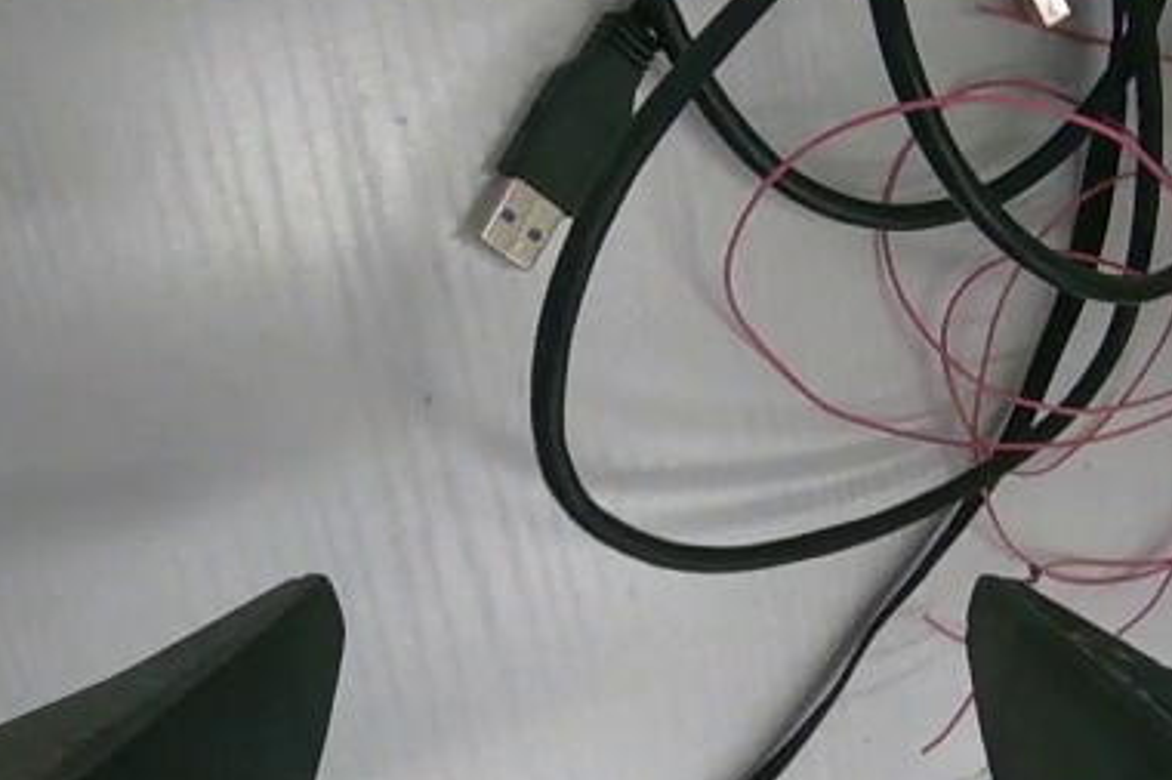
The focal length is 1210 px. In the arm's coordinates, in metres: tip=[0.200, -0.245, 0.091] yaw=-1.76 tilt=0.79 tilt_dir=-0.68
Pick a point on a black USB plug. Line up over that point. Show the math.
Black USB plug: pixel (581, 109)
Going straight down, the gripper lands at: (415, 487)
Gap right in the image ≈ 0.030 m
Gap up in the image ≈ 0.068 m
Image right, in the arm's axes = (cos(yaw), sin(yaw)) = (cos(-1.76), sin(-1.76)) = (-0.188, -0.982)
Image up, in the arm's axes = (-sin(yaw), cos(yaw)) = (0.982, -0.188)
Move = gap right · image right + gap up · image up = 0.030 · (-0.188, -0.982) + 0.068 · (0.982, -0.188) = (0.061, -0.042) m
New position = tip + move = (0.200, -0.245) + (0.061, -0.042) = (0.261, -0.287) m
Length of the move = √(0.061² + (-0.042)²) = 0.074 m
Lined up before moving (within 0.02 m)? 0.074 ≥ 0.02, so no
